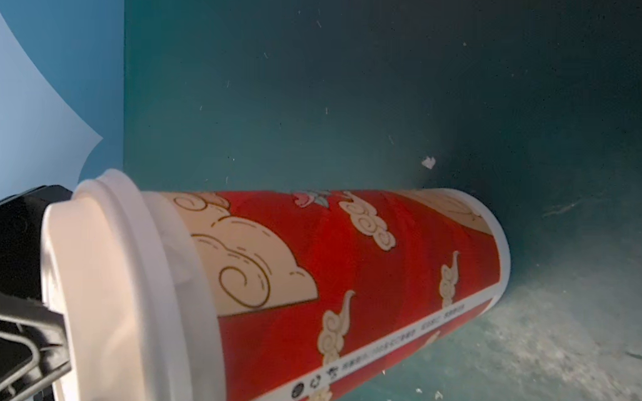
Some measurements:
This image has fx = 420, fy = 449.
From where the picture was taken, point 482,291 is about nineteen centimetres away.
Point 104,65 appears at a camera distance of fifty-nine centimetres.
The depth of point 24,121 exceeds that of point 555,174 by thirty-five centimetres.
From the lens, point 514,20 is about twenty centimetres away.
